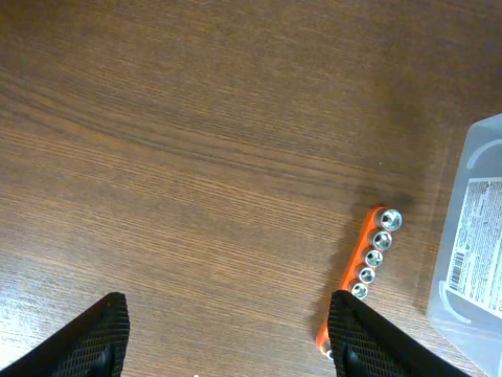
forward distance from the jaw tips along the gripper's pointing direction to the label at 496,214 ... 125 millimetres
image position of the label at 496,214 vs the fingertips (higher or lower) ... Higher
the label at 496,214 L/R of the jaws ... Right
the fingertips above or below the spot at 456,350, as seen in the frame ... Above
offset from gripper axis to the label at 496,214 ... 179 millimetres to the right / 42 millimetres down
